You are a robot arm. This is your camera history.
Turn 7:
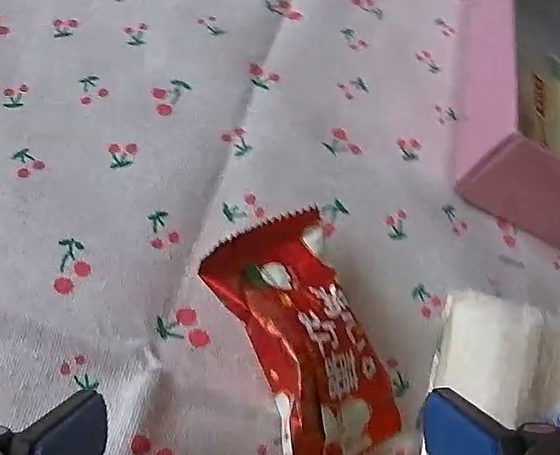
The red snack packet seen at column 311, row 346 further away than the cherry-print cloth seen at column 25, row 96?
Nope
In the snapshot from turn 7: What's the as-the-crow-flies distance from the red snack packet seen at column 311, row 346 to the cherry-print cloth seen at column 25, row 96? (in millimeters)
Around 136 mm
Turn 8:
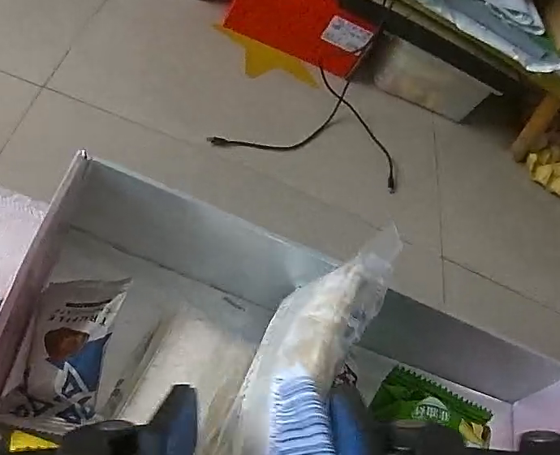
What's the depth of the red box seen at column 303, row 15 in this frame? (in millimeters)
Around 892 mm
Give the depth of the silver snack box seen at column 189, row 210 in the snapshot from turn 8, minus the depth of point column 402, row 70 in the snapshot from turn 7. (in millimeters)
-54 mm
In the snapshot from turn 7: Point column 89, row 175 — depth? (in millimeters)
Around 199 mm
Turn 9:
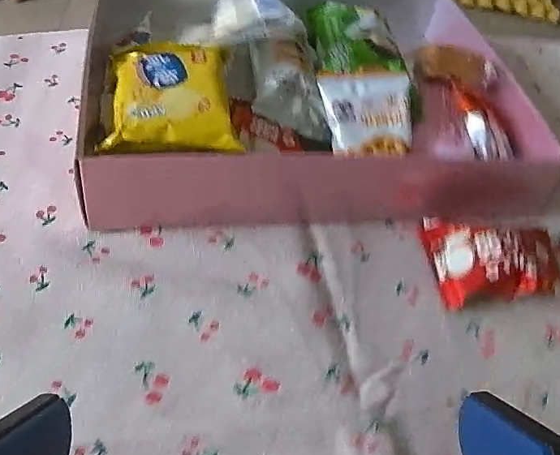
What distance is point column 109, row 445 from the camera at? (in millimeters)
Around 208 mm
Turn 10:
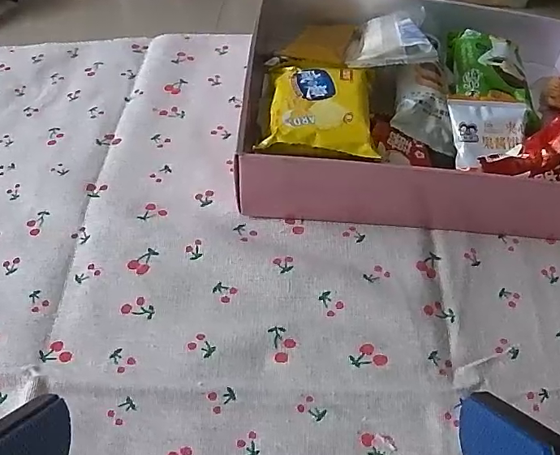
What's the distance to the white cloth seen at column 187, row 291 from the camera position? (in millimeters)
Around 300 mm
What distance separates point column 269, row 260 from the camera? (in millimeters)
Around 313 mm
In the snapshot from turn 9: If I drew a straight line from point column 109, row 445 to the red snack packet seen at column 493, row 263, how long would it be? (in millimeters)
Around 187 mm
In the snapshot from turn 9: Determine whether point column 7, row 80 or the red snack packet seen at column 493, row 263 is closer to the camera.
The red snack packet seen at column 493, row 263
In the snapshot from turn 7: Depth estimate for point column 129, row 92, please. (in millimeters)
Around 219 mm
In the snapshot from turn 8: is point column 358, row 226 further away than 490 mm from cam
Yep
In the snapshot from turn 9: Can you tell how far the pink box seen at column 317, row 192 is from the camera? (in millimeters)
Around 279 mm
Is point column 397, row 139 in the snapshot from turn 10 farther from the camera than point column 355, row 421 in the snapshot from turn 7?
Yep
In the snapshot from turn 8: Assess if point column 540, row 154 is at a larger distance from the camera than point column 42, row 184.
Yep
